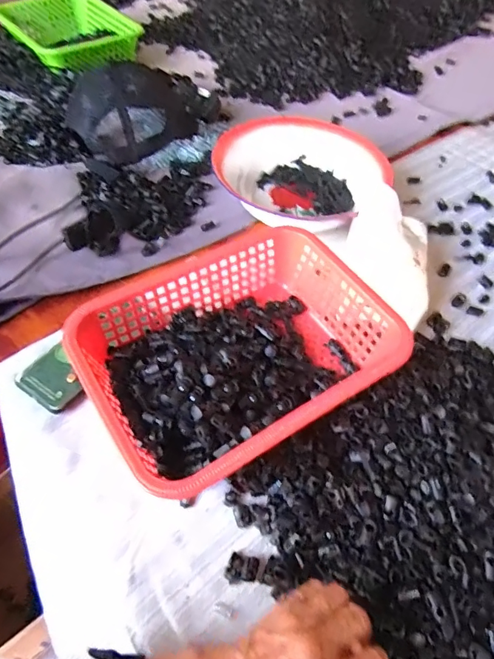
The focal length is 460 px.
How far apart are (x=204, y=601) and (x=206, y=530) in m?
0.055

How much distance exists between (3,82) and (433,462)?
3.197ft

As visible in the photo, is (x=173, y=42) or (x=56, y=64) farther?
(x=173, y=42)

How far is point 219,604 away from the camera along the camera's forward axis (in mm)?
382

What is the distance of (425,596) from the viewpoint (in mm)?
361

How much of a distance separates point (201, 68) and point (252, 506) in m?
0.885

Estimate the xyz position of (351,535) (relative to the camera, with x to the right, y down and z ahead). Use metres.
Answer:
(0.090, 0.178, 0.399)

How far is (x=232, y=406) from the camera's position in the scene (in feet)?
1.409

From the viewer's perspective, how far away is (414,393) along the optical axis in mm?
466

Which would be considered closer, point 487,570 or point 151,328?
point 487,570

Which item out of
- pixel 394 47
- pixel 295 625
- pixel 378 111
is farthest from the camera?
pixel 394 47

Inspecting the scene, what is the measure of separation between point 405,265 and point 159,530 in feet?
1.291

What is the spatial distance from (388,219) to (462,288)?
14.0cm

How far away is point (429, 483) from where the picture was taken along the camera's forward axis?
0.409 metres

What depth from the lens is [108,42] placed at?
85.6 cm

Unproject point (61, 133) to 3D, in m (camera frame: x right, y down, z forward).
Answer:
(-0.306, -0.323, 0.764)

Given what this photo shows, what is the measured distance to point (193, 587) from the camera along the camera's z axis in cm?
38.9

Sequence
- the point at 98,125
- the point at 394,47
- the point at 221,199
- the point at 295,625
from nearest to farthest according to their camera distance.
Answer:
the point at 295,625, the point at 221,199, the point at 98,125, the point at 394,47

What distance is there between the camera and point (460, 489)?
0.402m

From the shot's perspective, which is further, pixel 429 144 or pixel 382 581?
pixel 429 144

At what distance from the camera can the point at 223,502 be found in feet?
1.414

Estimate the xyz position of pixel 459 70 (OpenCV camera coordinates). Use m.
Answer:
(0.473, -0.578, 1.033)

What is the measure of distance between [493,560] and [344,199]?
1.640 feet
